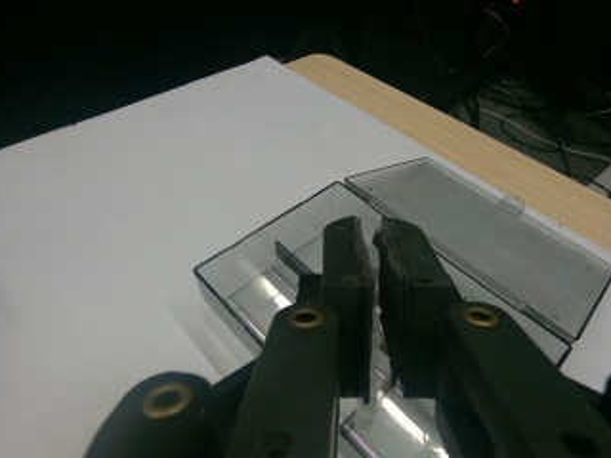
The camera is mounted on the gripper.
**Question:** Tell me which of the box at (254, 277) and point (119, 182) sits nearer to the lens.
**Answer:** box at (254, 277)

